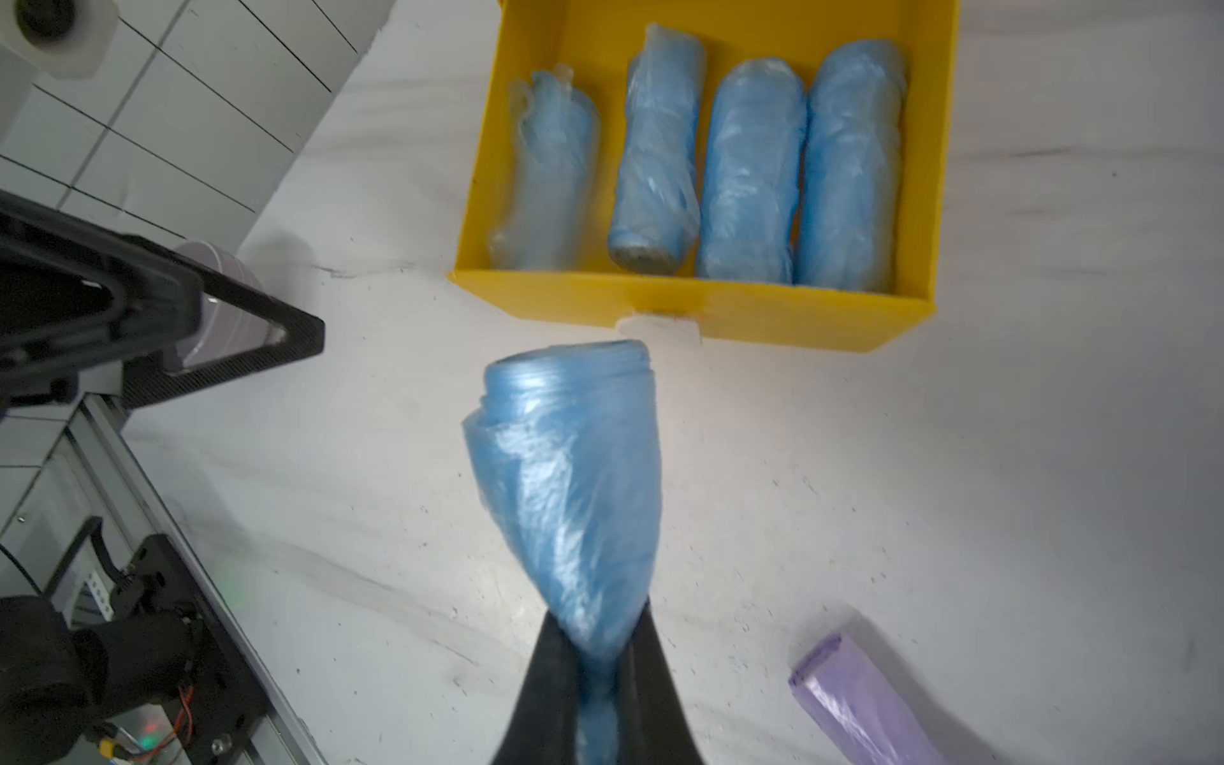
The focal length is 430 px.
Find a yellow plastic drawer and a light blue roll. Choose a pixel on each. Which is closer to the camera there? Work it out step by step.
Yellow plastic drawer: pixel (588, 36), depth ~ 25.1 cm
Light blue roll: pixel (758, 120), depth ~ 18.9 cm
Depths: 18.9 < 25.1
Closer: light blue roll
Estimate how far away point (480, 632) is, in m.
0.287
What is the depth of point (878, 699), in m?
0.197
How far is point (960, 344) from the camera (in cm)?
24.4
